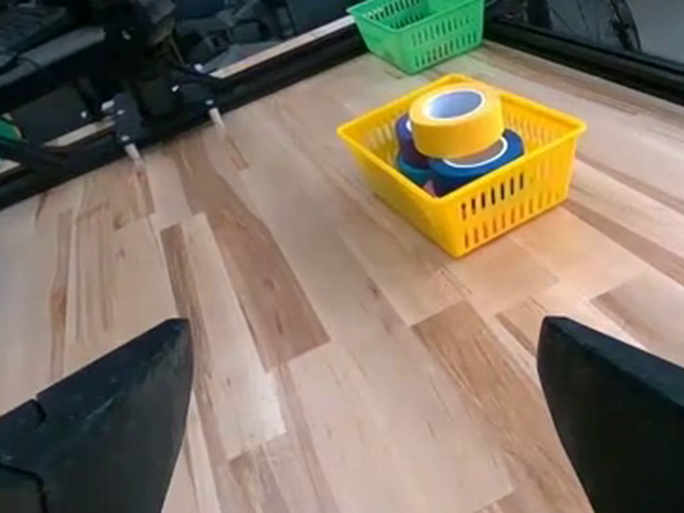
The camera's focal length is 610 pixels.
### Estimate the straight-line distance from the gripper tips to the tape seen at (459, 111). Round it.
33 cm

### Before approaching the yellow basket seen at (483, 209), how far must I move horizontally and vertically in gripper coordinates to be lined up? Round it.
right by 9 cm; down by 6 cm

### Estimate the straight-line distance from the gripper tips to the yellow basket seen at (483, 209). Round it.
28 cm

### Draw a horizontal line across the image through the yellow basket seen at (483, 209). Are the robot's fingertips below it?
yes

